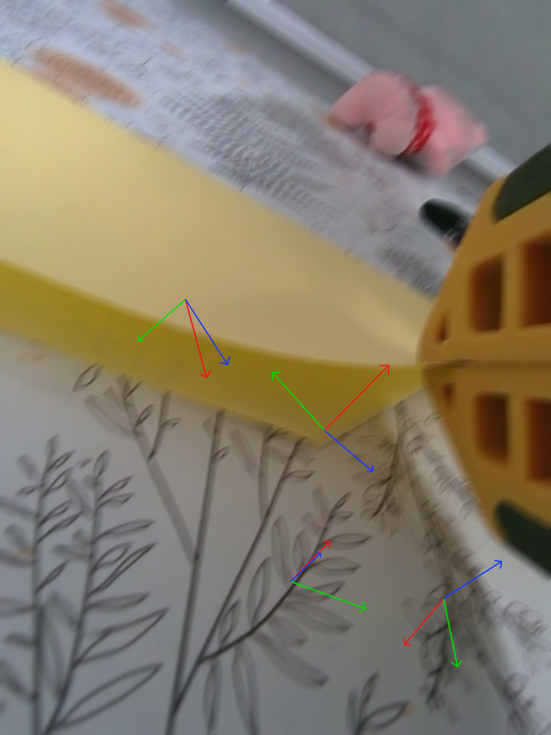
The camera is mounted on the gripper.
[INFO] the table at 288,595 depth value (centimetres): 6.1
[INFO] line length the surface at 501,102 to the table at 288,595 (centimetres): 80.5
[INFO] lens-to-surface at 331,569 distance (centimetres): 6.8
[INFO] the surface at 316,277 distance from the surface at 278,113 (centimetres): 28.6
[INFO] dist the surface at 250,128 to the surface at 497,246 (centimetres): 23.6
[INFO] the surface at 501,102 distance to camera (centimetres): 65.8
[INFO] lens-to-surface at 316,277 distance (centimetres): 11.8
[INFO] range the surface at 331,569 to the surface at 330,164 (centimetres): 28.7
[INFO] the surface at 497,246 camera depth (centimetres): 6.2
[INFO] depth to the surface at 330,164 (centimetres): 29.9
